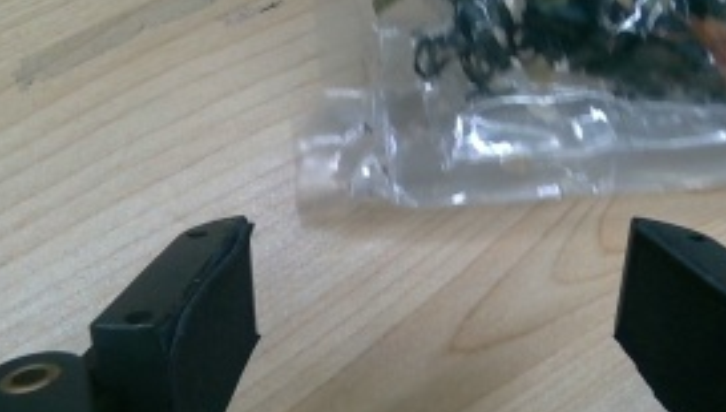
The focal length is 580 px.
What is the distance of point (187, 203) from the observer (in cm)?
14.4

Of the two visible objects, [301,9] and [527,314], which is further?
[301,9]

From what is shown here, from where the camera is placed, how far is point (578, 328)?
0.134 m

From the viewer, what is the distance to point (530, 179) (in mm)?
149

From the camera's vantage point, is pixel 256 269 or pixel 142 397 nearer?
pixel 142 397

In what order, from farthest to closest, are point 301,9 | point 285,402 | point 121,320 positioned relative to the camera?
1. point 301,9
2. point 285,402
3. point 121,320

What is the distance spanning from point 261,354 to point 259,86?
0.072 metres

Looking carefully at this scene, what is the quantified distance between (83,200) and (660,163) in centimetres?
14.8

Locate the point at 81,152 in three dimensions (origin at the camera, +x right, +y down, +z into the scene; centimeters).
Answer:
(-7.1, -1.3, 14.8)

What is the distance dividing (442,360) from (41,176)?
10.8 centimetres

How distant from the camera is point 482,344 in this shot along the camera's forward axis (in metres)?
0.132

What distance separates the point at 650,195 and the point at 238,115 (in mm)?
110

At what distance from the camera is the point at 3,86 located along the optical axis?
0.510 ft

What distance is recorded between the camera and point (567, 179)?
0.149 m

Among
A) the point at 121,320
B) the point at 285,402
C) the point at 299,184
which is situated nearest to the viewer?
the point at 121,320

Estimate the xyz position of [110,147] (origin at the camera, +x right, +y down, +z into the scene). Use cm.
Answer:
(-6.4, -1.5, 14.9)

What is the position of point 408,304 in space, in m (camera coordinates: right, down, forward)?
(0.011, 0.023, 0.135)

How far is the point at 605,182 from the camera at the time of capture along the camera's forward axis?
149mm

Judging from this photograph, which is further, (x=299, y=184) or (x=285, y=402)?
(x=299, y=184)

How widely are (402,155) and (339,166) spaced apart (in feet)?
0.054

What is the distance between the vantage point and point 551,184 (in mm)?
148

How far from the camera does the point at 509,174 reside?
0.149 meters

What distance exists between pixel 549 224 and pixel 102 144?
11.5 centimetres
